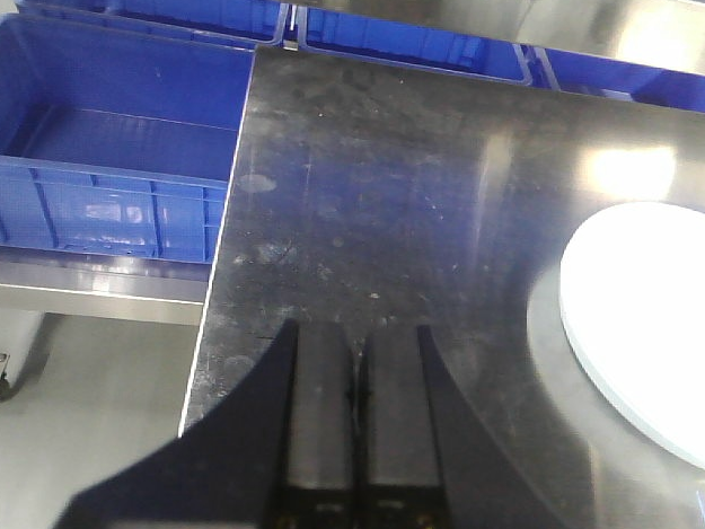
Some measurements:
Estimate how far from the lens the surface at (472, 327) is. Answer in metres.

Approximately 0.33 metres.

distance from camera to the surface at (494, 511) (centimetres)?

7 centimetres or so.

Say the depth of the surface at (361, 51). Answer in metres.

It's about 1.16 metres away.

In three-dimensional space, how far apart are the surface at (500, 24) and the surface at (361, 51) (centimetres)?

Roughly 77 centimetres.

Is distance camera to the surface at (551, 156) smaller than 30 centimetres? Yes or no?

no

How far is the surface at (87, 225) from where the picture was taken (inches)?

30 inches from the camera.

